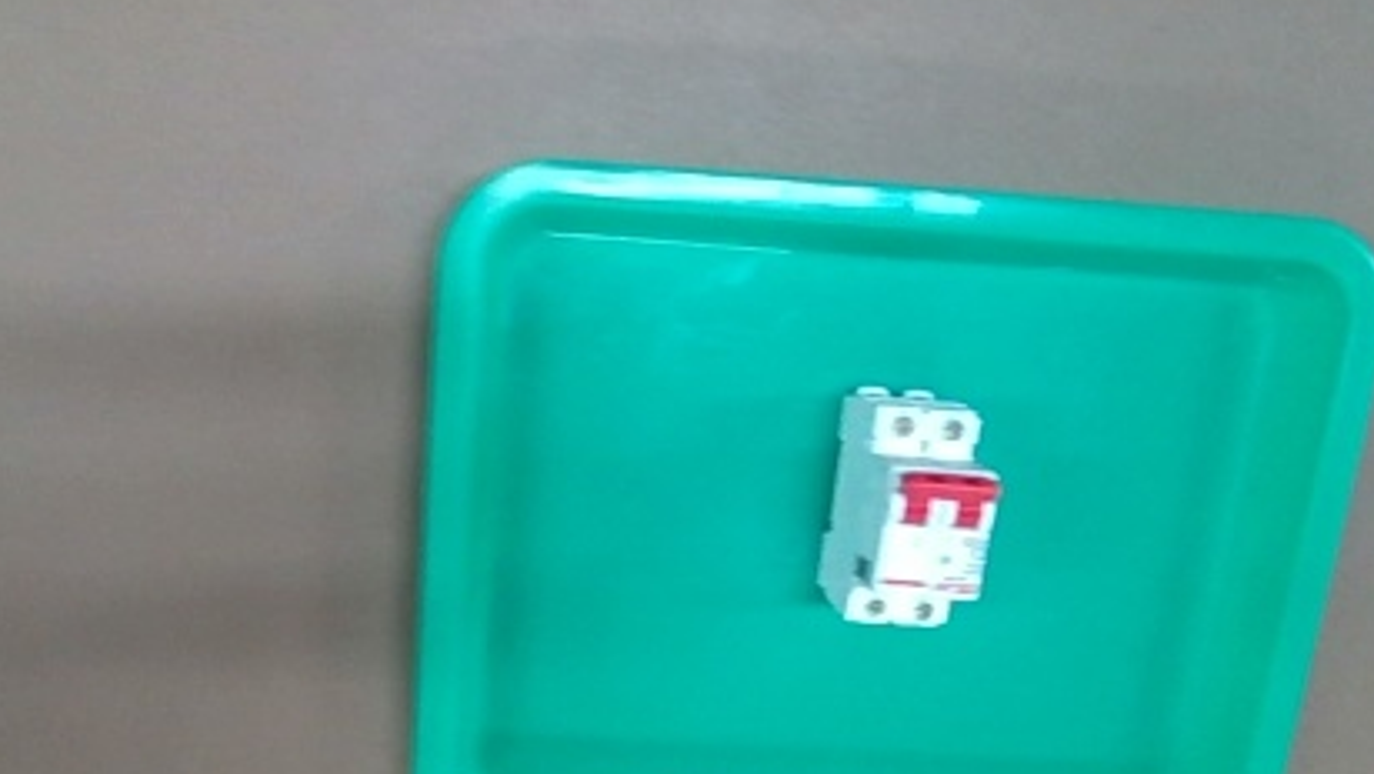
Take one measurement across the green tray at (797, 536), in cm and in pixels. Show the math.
Actual span ~ 32.6 cm
Edges: (426, 515), (1331, 568)
Span in pixels = sqrt((1331 - 426)**2 + (568 - 515)**2) = 907 px
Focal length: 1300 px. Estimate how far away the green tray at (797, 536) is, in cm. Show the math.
Depth = focal length * actual span / span in pixels = 1300 * 32.6 / 907 = 46.7 cm
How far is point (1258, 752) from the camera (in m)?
0.485
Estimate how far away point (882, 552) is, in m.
0.419
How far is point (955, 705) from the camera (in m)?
0.507
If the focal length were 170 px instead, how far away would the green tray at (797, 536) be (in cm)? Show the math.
Depth = focal length * actual span / span in pixels = 170 * 32.6 / 907 = 6.1 cm
